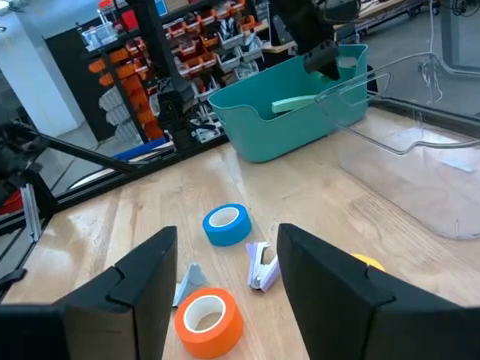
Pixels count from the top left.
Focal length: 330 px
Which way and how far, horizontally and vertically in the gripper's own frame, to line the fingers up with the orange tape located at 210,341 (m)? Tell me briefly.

Shift 0.002 m right and 0.172 m down.

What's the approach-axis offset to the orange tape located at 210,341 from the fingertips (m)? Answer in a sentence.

The gripper's remaining advance to be level with the orange tape located at 210,341 is 0.119 m.

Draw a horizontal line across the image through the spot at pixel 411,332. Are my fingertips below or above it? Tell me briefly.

The fingertips appear above the spot at pixel 411,332 in the image.

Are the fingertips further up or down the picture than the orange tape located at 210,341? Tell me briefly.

In the picture, the fingertips appear further up.

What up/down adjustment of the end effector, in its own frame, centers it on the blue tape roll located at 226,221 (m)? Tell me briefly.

You'd move 0.154 m down.

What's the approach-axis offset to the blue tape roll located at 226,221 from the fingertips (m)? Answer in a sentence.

The gripper's remaining advance to be level with the blue tape roll located at 226,221 is 0.308 m.

